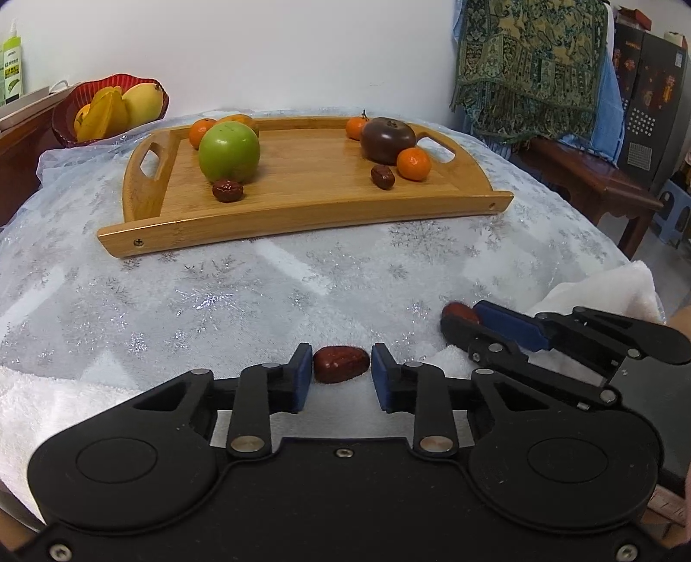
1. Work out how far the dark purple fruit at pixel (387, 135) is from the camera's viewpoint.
332mm
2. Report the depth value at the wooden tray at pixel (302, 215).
238mm
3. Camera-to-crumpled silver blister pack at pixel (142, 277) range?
This photo doesn't show any crumpled silver blister pack.
